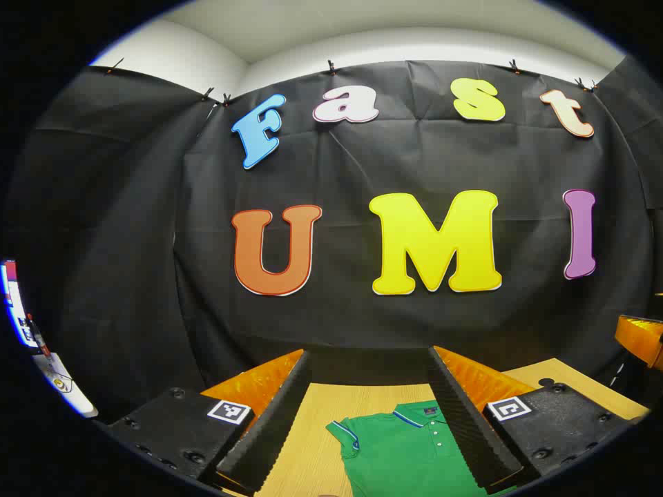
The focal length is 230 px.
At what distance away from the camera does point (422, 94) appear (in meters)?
0.48

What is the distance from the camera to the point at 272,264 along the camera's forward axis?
58.0 cm

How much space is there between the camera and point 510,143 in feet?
1.32

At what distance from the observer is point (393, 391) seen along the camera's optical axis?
459 millimetres

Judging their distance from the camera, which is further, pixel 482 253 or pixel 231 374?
pixel 231 374

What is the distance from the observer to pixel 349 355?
0.51 metres

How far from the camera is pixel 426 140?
1.567ft

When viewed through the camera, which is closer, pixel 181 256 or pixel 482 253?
pixel 482 253

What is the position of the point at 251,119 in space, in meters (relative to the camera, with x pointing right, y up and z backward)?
(-0.300, 0.492, -0.603)

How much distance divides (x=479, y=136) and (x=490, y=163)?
104mm

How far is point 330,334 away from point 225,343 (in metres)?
0.38

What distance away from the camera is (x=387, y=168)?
19.93 inches

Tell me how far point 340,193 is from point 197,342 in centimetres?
74.5

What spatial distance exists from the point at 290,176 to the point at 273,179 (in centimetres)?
5.2

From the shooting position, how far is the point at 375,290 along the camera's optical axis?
503 mm

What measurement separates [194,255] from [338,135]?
60.1 centimetres

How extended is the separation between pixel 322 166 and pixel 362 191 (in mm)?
142

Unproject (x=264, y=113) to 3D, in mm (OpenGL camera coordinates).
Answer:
(-252, 507, -590)

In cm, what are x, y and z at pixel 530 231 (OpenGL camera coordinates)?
(50.0, 5.4, -39.1)

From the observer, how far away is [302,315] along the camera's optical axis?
54.6cm
